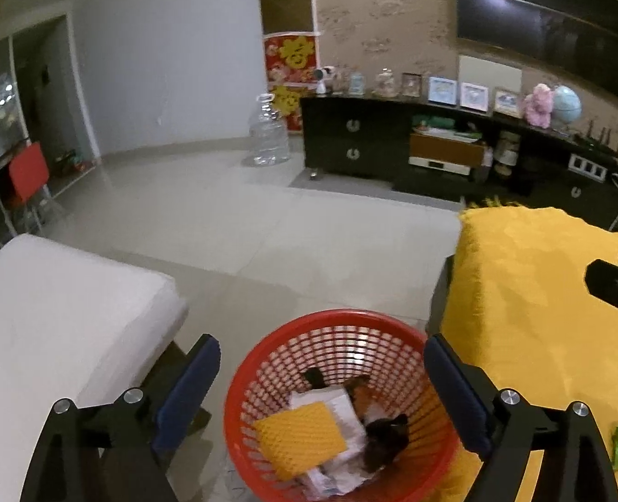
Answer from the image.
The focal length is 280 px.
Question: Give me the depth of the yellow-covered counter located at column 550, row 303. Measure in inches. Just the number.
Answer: 10.5

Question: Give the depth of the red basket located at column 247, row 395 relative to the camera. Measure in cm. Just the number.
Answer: 23.4

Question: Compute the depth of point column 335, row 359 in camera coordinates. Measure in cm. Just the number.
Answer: 31.2

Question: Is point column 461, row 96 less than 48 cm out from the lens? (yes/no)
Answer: No

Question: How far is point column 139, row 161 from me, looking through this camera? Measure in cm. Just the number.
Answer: 214.1

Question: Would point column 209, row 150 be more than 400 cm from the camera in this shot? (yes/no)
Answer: No

